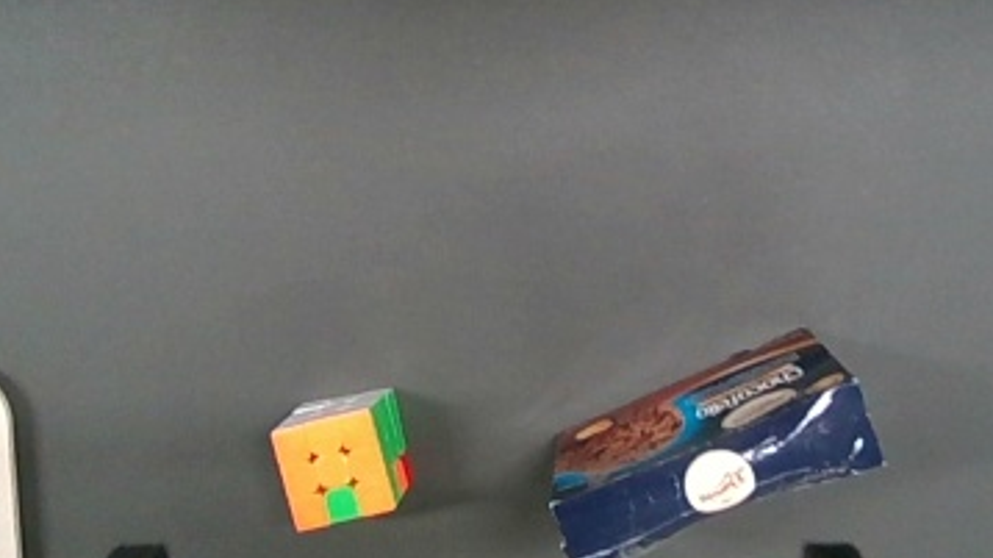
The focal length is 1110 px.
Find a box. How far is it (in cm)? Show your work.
Position in the image: (766, 423)
Opposite edges: (552, 510), (859, 389)
Size in pixels = sqrt((859 - 552)^2 + (510 - 389)^2) = 330 px
Actual size: about 15.3 cm
Distance from the camera = focal length * actual size / size in pixels = 1110 * 15.3 / 330 = 51.5 cm
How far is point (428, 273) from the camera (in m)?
0.623
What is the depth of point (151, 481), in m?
0.635
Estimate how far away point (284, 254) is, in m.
0.624
